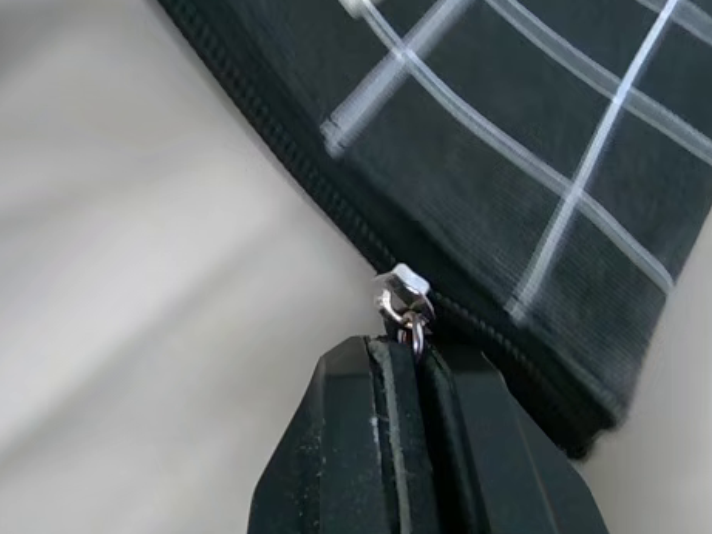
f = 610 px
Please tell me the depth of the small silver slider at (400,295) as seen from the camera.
9.0 cm

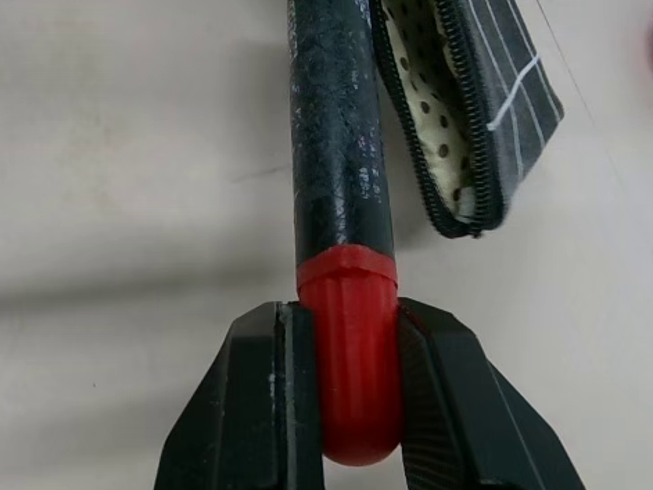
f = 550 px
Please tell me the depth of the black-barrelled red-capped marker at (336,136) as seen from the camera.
10.3 cm

